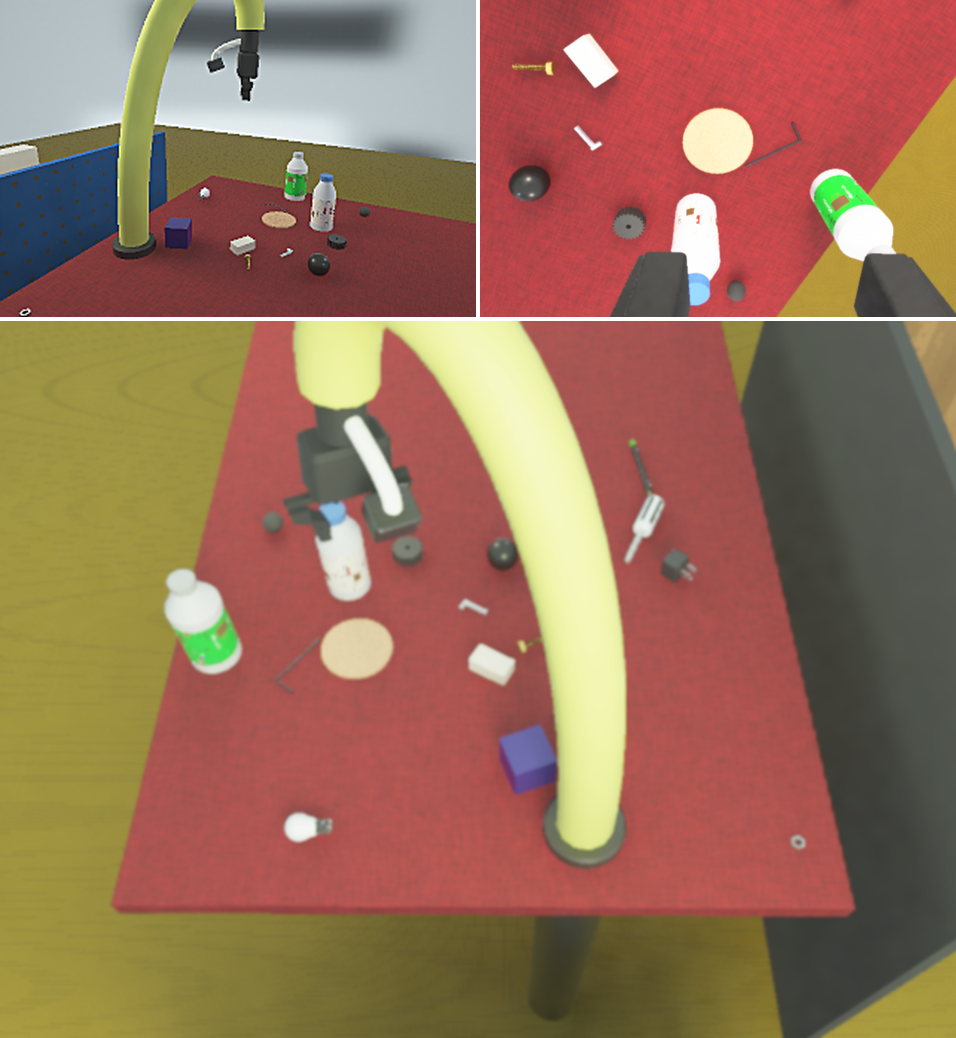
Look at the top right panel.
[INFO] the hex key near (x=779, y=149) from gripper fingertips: 34.4 centimeters
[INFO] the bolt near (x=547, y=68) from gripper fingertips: 35.3 centimeters
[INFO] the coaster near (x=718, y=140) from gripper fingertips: 32.8 centimeters
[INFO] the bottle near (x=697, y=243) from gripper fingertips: 28.5 centimeters
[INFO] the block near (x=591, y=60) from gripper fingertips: 32.6 centimeters
